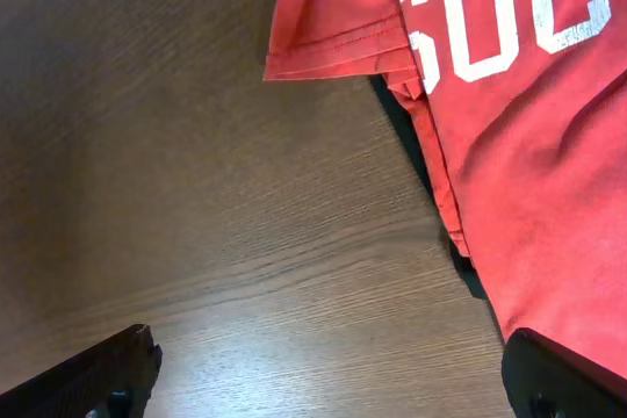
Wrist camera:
the dark garment seen at (409, 130) alignment move from the gripper's centerline: right 0.04 m, up 0.02 m
gripper-frame in-plane end effector move to the red T-shirt seen at (566, 199): right 0.11 m, up 0.00 m
